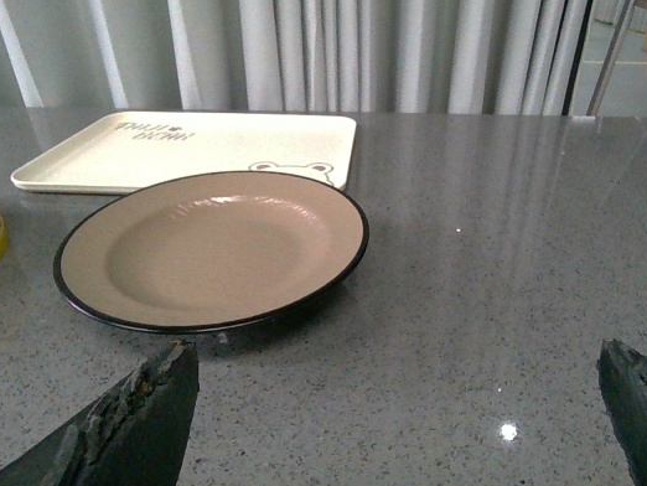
[request] Locate a cream tray and estimate the distance from the camera (cm).
[reply] 134,156, 64.3 centimetres
[request] Estimate depth: the surface at 110,412.
[reply] Its depth is about 7.6 centimetres.
[request] The surface at 156,241 — depth?
[reply] Its depth is about 40.9 centimetres.
